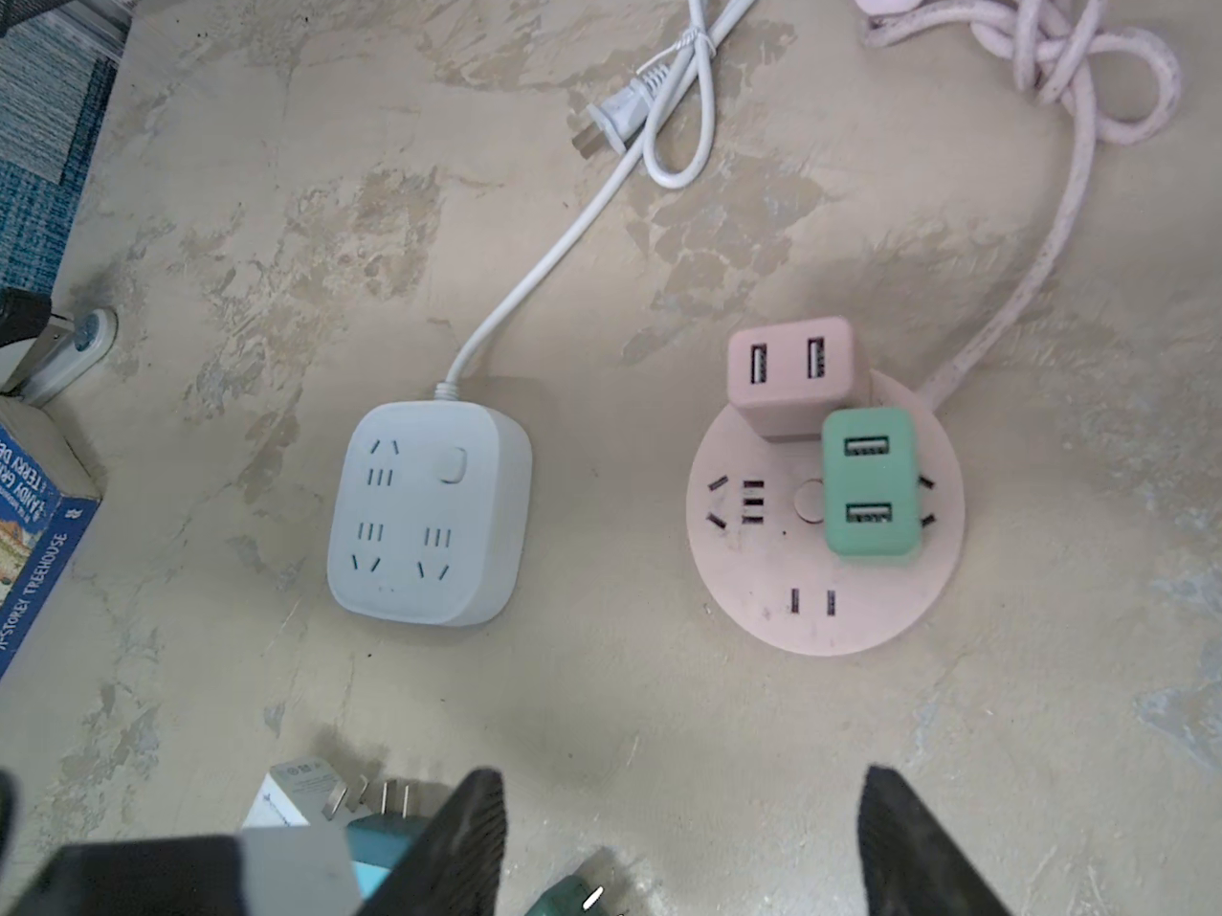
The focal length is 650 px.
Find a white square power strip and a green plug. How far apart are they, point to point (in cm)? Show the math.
White square power strip: at (428, 532), depth: about 29.8 cm
Green plug: at (868, 436), depth: about 18.6 cm
Difference across the image: about 17.5 cm
Depth difference = 29.8 - 18.6 = 11.2 cm
Total distance = sqrt(difference across the image^2 + depth difference^2) = sqrt(17.5^2 + 11.2^2) = 20.8 cm
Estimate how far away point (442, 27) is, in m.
0.418
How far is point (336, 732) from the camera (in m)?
0.333
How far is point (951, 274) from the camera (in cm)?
26.1
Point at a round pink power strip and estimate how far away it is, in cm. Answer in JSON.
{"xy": [817, 604], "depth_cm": 22.6}
